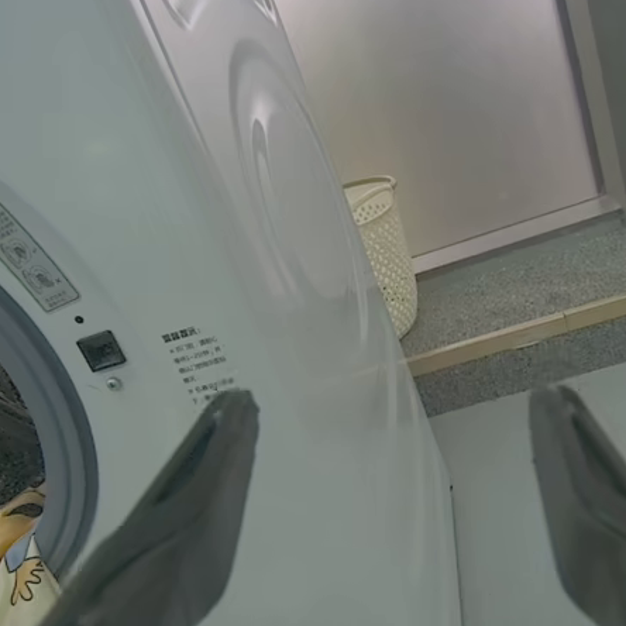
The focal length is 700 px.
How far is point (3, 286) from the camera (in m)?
0.407
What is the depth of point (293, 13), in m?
1.289
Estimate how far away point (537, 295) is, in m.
1.194
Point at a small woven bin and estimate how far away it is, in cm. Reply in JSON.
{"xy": [375, 189], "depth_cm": 108.1}
